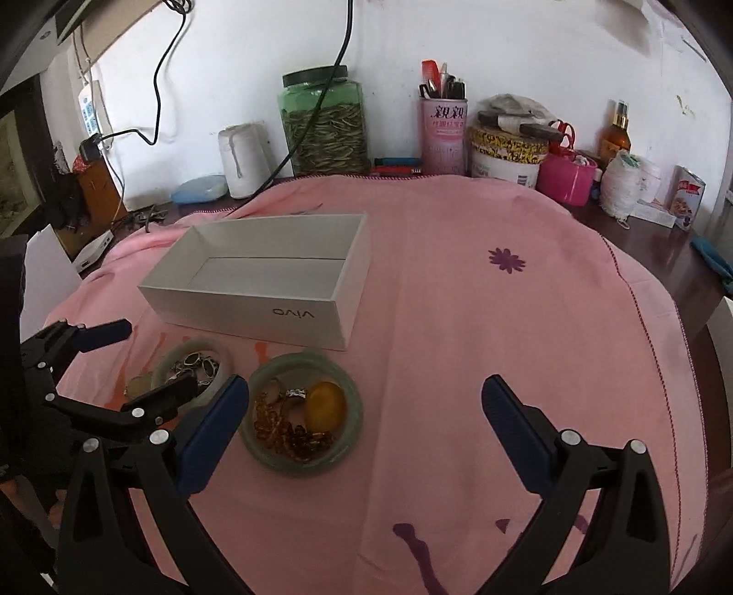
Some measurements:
Side to side, the width of the amber stone is about 2.2 cm.
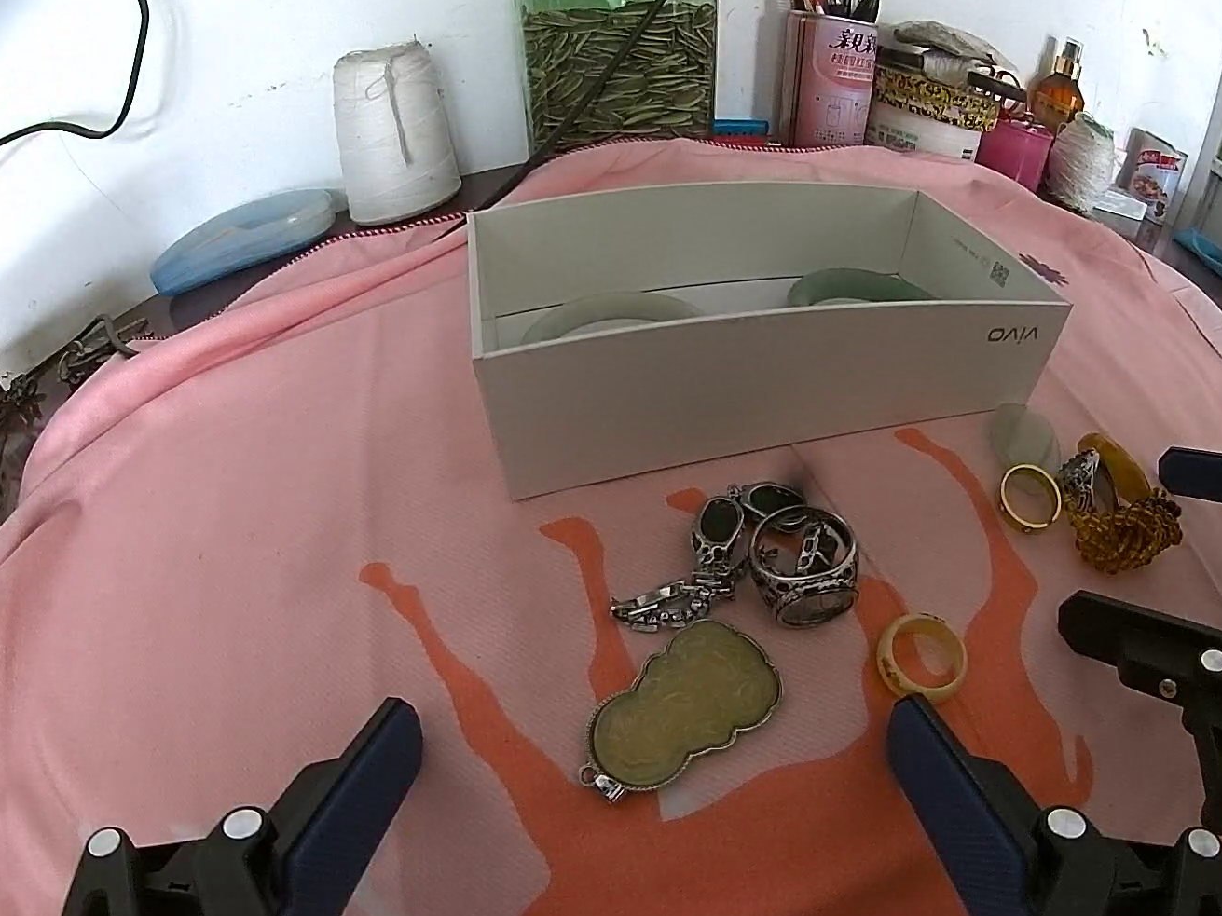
Side to side, the width of the flat jade pendant is about 2.2 cm.
